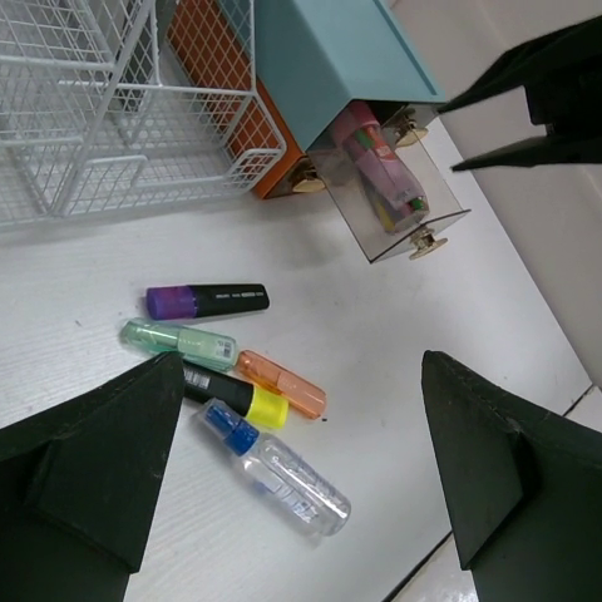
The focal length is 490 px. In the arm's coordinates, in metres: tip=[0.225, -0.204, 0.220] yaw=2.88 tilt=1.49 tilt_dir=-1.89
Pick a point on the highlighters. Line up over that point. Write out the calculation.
Highlighters: pixel (281, 384)
Going straight down, the gripper lands at: (106, 495)
Gap right in the picture: about 0.113 m
Gap up in the picture: about 0.097 m
Picture right, in the arm's axes = (cos(yaw), sin(yaw)) = (cos(2.88), sin(2.88)) = (-0.966, 0.259)
Picture up, in the arm's axes = (-sin(yaw), cos(yaw)) = (-0.259, -0.966)
Move = gap right * picture right + gap up * picture up = 0.113 * (-0.966, 0.259) + 0.097 * (-0.259, -0.966) = (-0.134, -0.064) m
Goal = tip + move = (0.225, -0.204) + (-0.134, -0.064) = (0.091, -0.268) m
Distance to move = sqrt((-0.134)^2 + (-0.064)^2) = 0.148 m
Lined up already (within 0.02 m)? 0.148 >= 0.02, so no
